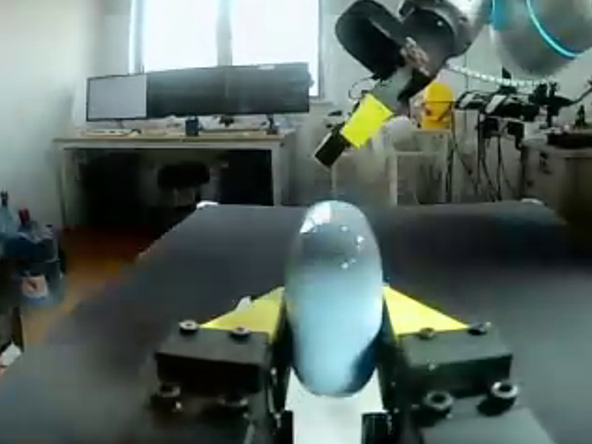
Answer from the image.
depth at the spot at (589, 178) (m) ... 1.3
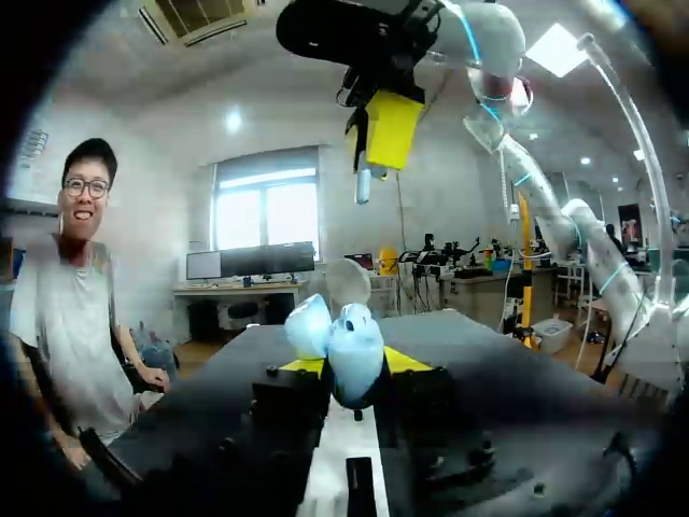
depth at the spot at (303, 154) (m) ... 2.7
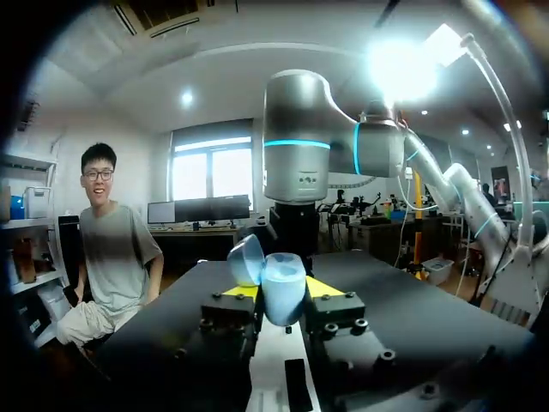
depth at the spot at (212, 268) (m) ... 0.6
